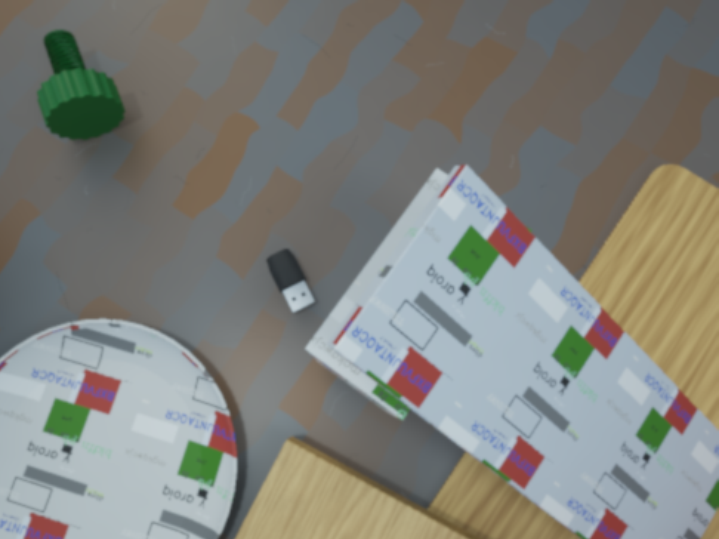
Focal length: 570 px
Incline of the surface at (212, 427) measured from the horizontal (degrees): 22
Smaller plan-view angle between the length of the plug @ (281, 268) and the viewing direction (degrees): 29
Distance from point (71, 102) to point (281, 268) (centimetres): 12.8
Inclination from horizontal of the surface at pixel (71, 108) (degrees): 89
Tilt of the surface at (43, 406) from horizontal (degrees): 0
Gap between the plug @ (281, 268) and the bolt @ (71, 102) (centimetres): 10.8
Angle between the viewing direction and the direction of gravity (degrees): 13
